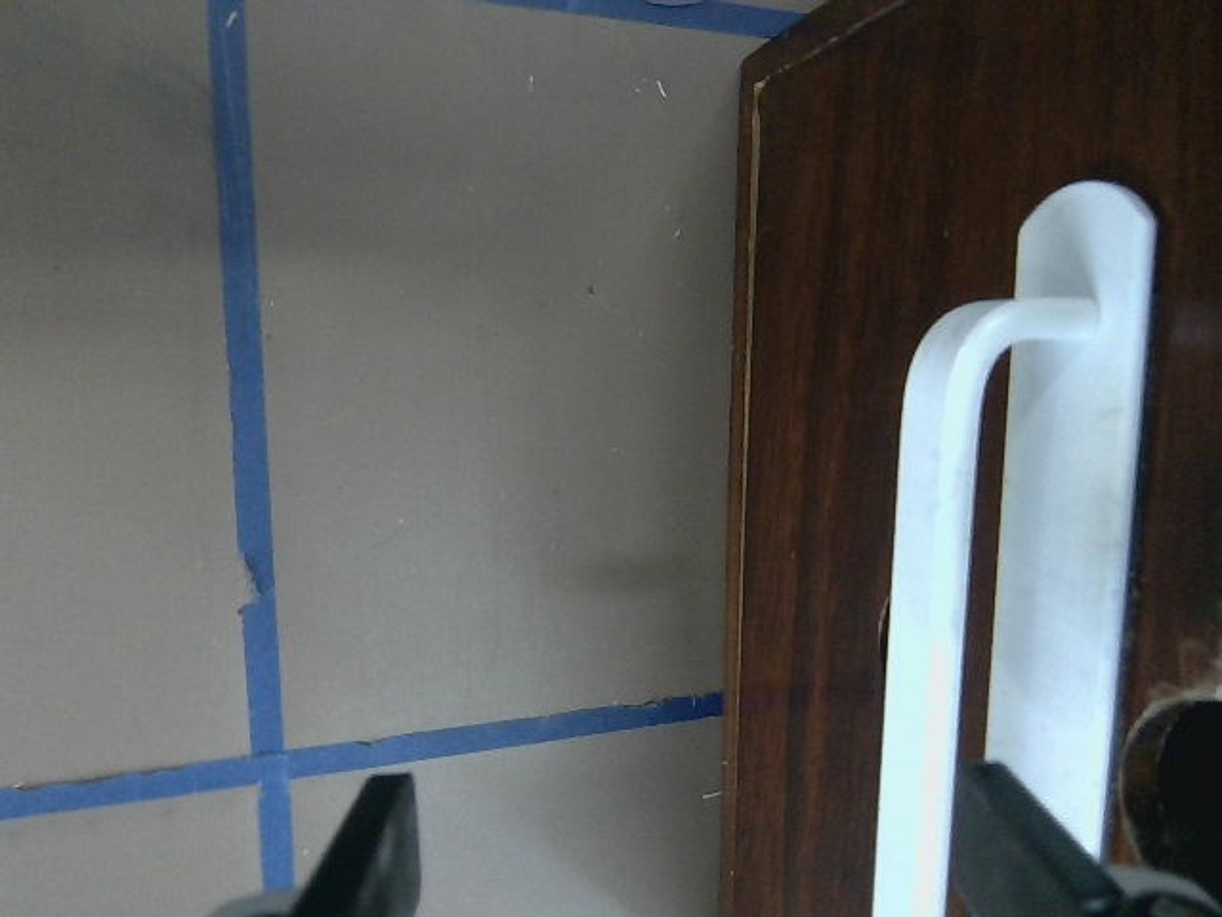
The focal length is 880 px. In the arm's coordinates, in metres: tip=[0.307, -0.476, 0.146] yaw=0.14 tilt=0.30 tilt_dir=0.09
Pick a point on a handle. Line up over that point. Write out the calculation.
Handle: at (1075, 319)
Where the gripper would land: (522, 585)
Error right in the image ≈ 0.066 m
Error up in the image ≈ 0.083 m
Image right, in the arm's axes = (cos(yaw), sin(yaw)) = (cos(0.14), sin(0.14)) = (0.990, 0.140)
Image up, in the arm's axes = (-sin(yaw), cos(yaw)) = (-0.140, 0.990)
Move = error right * image right + error up * image up = 0.066 * (0.990, 0.140) + 0.083 * (-0.140, 0.990) = (0.054, 0.091) m
Target = tip + move = (0.307, -0.476) + (0.054, 0.091) = (0.361, -0.385) m
Distance to move = sqrt(0.054^2 + 0.091^2) = 0.106 m
Lined up to begin with (within 0.02 m)? 0.106 >= 0.02, so no
